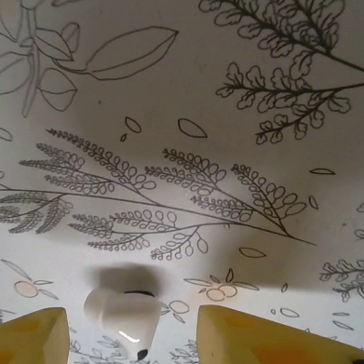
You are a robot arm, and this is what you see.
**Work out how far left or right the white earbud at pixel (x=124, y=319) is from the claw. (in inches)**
left 0.1 inches

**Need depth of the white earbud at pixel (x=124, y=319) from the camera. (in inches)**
4.0 inches

